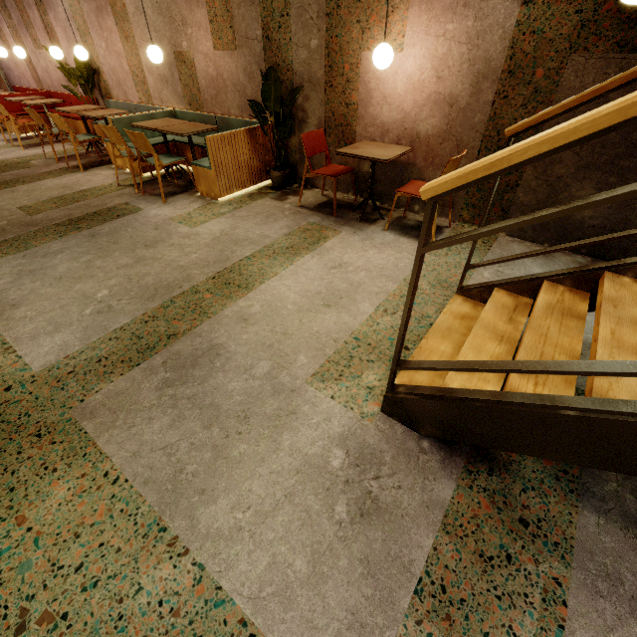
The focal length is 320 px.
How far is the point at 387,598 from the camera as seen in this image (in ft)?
4.13

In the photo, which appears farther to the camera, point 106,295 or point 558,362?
point 106,295

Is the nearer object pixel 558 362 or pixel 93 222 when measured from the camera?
pixel 558 362

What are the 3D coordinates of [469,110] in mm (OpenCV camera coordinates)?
(1531, -2107, 3234)

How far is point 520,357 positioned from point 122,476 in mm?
2080

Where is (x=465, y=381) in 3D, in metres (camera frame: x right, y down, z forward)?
(0.77, 0.33, 1.66)

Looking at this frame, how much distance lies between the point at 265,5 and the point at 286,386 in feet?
15.3

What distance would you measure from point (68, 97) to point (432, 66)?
8912 mm

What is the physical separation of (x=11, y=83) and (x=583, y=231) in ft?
47.8

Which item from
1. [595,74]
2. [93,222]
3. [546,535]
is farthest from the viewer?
[93,222]

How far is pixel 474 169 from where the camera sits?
948 millimetres

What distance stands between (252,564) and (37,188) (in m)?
6.19

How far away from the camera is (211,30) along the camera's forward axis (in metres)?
4.51

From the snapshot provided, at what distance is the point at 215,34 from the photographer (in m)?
4.50

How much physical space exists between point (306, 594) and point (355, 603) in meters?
0.20

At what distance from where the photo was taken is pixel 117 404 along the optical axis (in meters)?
1.95

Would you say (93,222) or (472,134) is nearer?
(472,134)

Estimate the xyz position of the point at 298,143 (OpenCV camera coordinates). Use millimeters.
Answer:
(-297, -2545, 4641)

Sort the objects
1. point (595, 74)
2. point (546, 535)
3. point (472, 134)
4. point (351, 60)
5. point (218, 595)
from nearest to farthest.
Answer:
point (218, 595) < point (546, 535) < point (595, 74) < point (472, 134) < point (351, 60)

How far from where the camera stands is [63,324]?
8.21 ft

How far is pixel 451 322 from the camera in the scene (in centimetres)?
226

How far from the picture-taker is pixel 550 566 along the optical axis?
1.33 m

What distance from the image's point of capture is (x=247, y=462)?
167 centimetres
